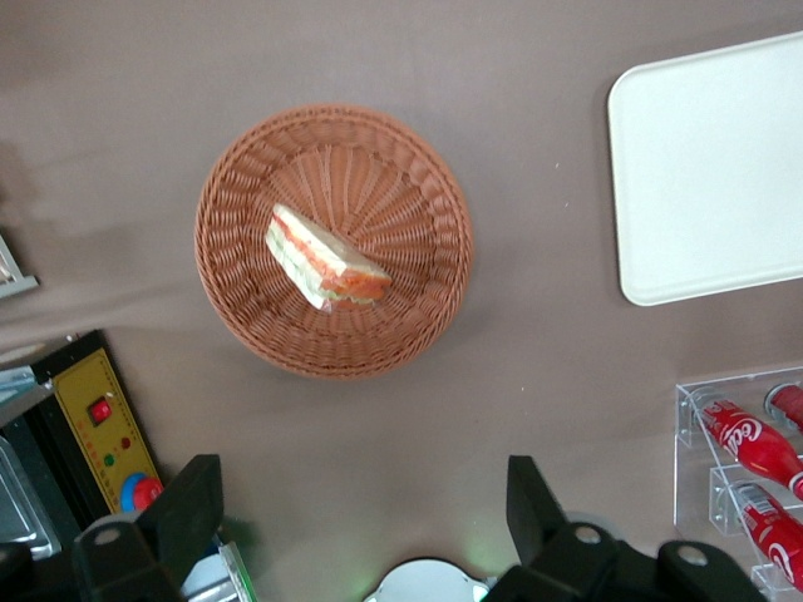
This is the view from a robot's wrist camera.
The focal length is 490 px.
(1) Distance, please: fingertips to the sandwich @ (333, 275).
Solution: ~30.5cm.
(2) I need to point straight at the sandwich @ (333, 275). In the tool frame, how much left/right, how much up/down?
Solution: 5.3cm left, 3.3cm up.
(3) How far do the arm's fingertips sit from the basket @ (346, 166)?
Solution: ~42.7cm.
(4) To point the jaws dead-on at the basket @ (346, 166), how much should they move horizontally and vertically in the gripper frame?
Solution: 4.9cm left, 14.3cm up.
